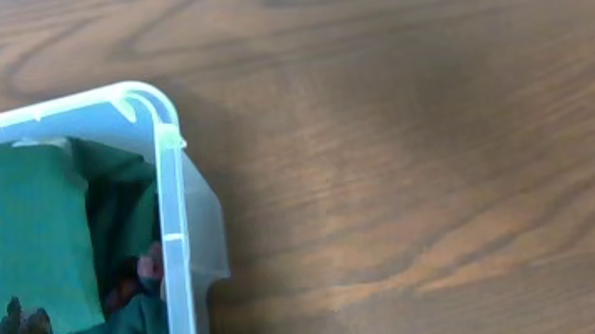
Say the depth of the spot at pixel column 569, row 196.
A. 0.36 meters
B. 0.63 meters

A.

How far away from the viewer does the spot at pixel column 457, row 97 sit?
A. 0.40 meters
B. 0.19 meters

A.

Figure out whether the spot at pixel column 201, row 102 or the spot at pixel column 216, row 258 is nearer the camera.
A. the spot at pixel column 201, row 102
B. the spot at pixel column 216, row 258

B.

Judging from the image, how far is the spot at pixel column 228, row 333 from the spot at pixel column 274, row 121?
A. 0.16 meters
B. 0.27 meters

A.

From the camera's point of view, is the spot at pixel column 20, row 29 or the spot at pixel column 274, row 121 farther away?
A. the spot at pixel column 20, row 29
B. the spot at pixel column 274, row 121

A.

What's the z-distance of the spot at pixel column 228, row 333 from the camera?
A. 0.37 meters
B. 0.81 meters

A.

